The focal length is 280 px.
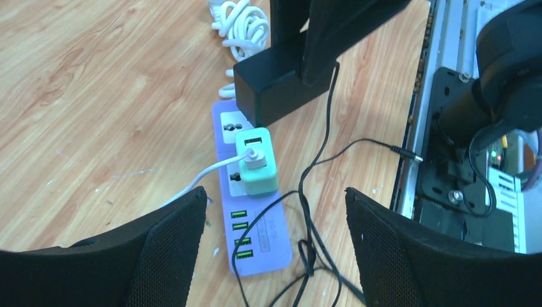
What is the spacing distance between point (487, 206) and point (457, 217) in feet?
0.123

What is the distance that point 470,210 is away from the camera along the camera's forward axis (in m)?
0.273

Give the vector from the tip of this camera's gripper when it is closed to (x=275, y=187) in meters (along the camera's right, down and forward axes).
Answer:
(0.001, 0.005, 0.058)

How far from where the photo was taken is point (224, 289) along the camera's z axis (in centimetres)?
22.3

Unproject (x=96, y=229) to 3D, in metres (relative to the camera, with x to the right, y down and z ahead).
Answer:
(-0.150, 0.062, 0.229)

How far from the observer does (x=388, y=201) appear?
27.8 centimetres

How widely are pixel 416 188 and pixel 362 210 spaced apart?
207 mm

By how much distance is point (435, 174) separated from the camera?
29.2 cm

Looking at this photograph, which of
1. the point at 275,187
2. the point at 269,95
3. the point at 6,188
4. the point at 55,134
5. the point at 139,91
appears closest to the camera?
the point at 269,95

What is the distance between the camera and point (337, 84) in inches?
13.34

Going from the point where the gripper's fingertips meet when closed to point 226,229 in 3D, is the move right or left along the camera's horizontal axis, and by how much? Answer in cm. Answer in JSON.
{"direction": "left", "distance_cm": 3.8}

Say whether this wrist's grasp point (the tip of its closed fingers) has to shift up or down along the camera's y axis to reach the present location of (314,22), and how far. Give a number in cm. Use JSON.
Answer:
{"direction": "up", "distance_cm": 9.2}

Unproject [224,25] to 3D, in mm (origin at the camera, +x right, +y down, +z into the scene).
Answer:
(-60, -150, 315)

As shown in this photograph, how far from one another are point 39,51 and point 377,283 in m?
0.393

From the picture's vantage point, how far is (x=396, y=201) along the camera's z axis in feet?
0.927

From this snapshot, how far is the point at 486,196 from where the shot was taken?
0.949 ft

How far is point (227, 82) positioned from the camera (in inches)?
12.46

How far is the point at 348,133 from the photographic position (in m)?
0.309

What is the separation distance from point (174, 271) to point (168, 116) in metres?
0.216

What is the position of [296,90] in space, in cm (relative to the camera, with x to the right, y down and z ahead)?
(1.5, -4.7, 19.8)

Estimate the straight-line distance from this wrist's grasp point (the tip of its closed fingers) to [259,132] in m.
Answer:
0.065

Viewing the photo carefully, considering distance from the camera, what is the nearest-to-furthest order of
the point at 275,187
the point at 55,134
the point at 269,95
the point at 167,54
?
the point at 269,95 → the point at 275,187 → the point at 55,134 → the point at 167,54

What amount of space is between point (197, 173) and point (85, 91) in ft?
0.498

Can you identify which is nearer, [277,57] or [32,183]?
[277,57]

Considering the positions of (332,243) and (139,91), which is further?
(139,91)

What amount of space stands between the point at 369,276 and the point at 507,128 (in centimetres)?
24.3

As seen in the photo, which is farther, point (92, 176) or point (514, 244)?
point (514, 244)
